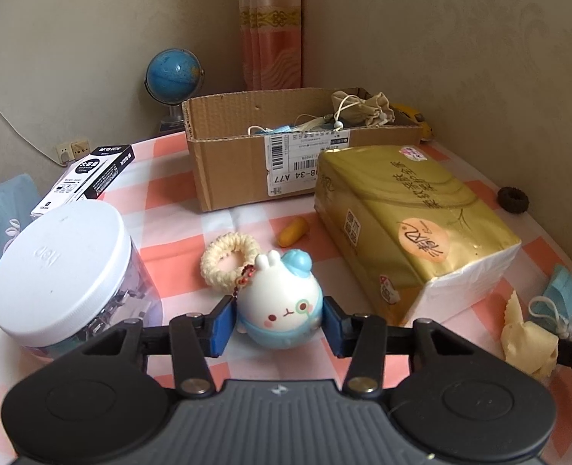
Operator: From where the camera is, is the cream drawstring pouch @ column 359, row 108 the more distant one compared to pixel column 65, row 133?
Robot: No
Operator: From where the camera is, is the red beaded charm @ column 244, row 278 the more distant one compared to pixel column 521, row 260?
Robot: No
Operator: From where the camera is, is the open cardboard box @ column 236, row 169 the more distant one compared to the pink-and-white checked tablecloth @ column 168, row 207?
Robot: No
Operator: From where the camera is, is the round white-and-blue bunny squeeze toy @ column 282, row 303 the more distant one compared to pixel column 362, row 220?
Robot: No
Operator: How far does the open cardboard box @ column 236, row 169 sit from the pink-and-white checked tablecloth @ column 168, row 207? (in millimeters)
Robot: approx 85 mm
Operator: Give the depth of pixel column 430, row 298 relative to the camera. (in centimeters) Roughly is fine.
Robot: It's roughly 12 cm from the lens.
